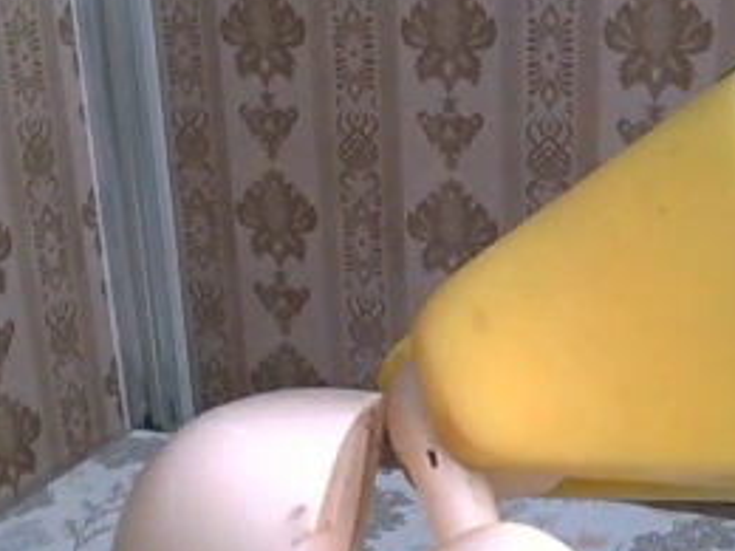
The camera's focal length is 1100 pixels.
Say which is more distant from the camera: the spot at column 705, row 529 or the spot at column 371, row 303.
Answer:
I think the spot at column 371, row 303.
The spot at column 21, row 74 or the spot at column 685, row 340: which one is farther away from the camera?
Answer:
It would be the spot at column 21, row 74.
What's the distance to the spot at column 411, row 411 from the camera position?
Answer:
3.8 inches.
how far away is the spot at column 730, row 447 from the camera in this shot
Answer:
Estimated at 3.3 inches.
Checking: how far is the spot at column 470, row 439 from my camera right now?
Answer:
Depth: 3.7 inches.
